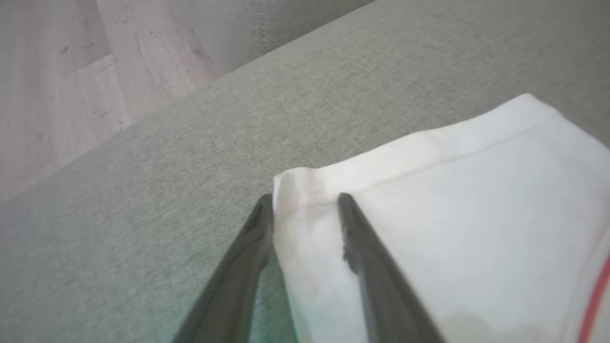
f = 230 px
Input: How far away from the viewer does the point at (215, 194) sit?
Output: 11.6 cm
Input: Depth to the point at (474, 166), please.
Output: 10.3 cm
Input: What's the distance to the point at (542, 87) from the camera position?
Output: 11.9 cm
